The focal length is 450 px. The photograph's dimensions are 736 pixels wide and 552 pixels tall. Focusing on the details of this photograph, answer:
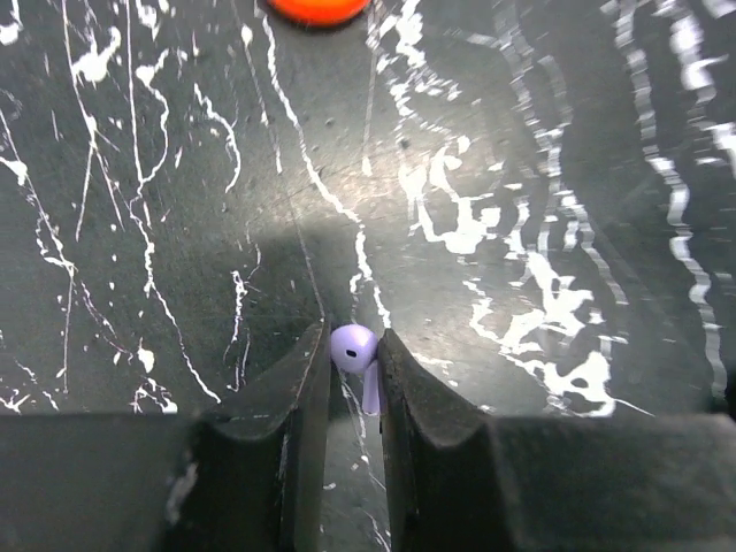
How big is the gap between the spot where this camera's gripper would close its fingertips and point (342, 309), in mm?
30

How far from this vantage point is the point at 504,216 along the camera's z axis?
0.181 meters

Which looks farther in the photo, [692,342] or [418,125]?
[692,342]

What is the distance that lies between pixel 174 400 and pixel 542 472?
17.0cm

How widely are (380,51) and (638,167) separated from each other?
0.116 metres

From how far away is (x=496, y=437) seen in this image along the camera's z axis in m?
0.033

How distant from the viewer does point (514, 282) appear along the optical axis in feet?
0.604

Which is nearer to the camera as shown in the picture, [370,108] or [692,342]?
[370,108]

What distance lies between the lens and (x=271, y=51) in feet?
0.547

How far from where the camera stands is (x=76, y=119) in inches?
6.38

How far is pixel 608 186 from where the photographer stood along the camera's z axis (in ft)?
0.606

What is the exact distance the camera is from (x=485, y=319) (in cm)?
18.4

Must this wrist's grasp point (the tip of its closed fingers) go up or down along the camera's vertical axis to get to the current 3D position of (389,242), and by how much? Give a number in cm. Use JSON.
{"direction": "up", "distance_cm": 3.3}

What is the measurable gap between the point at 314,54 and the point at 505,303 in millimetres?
122

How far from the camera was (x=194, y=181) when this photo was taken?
0.168 meters

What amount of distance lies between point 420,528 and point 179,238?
0.457 feet

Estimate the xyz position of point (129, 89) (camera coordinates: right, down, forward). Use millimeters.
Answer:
(-84, -69, 163)

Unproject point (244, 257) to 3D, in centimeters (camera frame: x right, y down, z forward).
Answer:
(-4.4, -0.8, 17.2)

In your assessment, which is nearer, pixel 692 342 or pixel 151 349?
pixel 151 349

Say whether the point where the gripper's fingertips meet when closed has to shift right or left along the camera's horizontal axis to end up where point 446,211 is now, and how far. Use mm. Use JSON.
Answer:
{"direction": "right", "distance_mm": 36}

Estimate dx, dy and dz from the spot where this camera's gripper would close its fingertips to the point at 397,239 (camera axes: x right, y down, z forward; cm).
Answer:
(1.7, -3.4, 2.9)

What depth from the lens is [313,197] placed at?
0.568 ft

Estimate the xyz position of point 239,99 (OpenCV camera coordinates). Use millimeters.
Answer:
(-45, -67, 167)

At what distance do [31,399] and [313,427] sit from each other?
13.9 cm

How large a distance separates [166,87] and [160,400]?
0.387 ft
